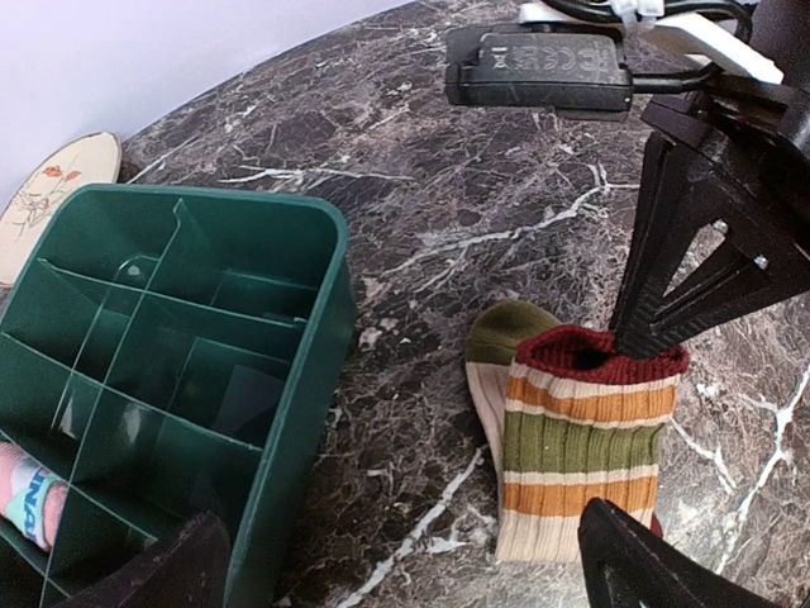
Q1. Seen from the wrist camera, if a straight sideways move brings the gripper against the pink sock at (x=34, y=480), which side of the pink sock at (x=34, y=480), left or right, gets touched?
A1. right

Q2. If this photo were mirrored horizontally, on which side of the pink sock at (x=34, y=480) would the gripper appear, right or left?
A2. left

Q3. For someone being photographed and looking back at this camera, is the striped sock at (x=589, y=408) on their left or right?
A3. left

